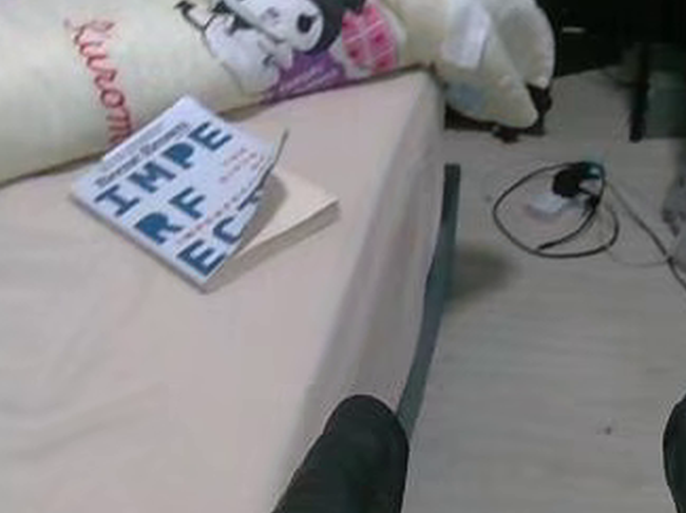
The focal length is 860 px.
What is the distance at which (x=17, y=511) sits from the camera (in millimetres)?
521

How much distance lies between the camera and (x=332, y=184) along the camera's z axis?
789mm

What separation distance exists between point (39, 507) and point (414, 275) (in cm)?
43.6

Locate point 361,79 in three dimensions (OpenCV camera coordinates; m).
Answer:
(0.023, -0.188, 0.943)

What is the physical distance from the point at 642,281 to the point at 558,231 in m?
0.18

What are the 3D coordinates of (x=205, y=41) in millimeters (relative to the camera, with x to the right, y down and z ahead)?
(-126, -201, 850)

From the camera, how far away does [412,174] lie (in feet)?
2.81

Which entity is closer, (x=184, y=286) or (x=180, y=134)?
(x=184, y=286)

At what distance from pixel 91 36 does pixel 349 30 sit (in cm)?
24.8

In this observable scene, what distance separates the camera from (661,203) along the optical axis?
4.869 ft

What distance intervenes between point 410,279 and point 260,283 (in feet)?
0.68

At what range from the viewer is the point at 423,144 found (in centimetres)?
90.0

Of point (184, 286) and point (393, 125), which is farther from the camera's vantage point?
point (393, 125)

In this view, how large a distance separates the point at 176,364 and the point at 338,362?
117mm

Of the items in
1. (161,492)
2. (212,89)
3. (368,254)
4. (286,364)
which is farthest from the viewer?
(212,89)

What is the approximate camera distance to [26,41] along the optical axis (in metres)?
0.81

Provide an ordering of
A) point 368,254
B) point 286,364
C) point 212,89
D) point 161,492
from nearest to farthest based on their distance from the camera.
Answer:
1. point 161,492
2. point 286,364
3. point 368,254
4. point 212,89

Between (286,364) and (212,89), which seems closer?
(286,364)

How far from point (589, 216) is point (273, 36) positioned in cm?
79.1

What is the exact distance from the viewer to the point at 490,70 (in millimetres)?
984

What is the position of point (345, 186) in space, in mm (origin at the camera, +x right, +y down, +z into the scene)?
(4, -61, 786)

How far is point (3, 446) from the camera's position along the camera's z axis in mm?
562

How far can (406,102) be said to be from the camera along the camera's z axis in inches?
36.11
